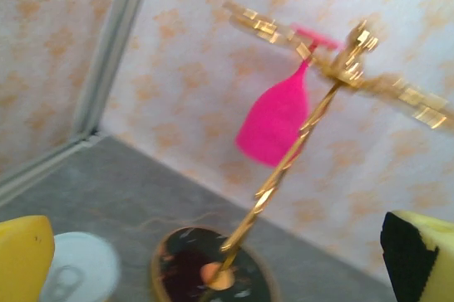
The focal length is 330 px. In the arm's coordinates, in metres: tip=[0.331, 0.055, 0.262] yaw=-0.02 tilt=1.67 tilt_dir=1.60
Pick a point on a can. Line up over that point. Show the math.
Can: at (80, 270)
Where the gripper would land: below the picture
Gap right in the picture ≈ -0.041 m
Gap up in the picture ≈ 0.133 m
Picture right, in the arm's axes = (cos(yaw), sin(yaw)) = (cos(-0.02), sin(-0.02)) = (1.000, -0.020)
Picture up, in the arm's axes = (-sin(yaw), cos(yaw)) = (0.020, 1.000)
Move = gap right * picture right + gap up * picture up = -0.041 * (1.000, -0.020) + 0.133 * (0.020, 1.000) = (-0.038, 0.134) m
Goal = tip + move = (0.331, 0.055) + (-0.038, 0.134) = (0.293, 0.189) m
Distance to move = sqrt((-0.038)^2 + 0.134^2) = 0.139 m
Lined up to begin with (within 0.02 m)? 0.139 >= 0.02, so no
